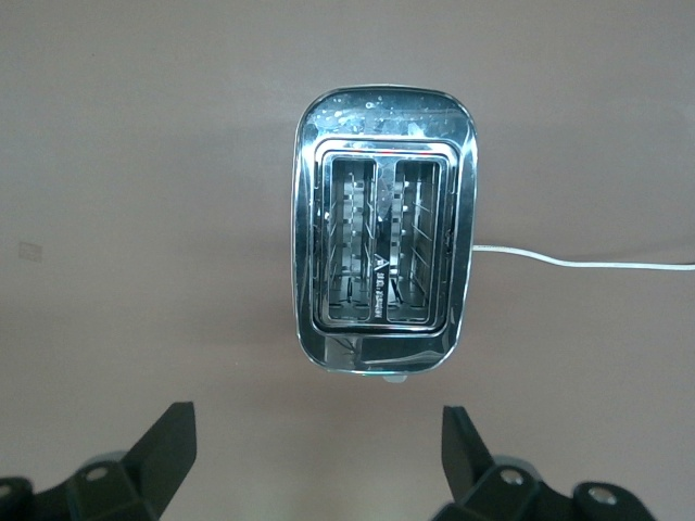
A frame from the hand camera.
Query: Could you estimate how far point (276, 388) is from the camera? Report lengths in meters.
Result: 0.582 m
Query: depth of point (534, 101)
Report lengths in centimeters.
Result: 50.1 cm
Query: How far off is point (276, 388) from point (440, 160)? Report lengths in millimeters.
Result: 395 mm
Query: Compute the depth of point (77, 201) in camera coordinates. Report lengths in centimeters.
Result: 52.7 cm
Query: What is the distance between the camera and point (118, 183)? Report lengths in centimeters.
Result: 52.2 cm
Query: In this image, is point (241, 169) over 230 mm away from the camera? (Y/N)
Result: Y
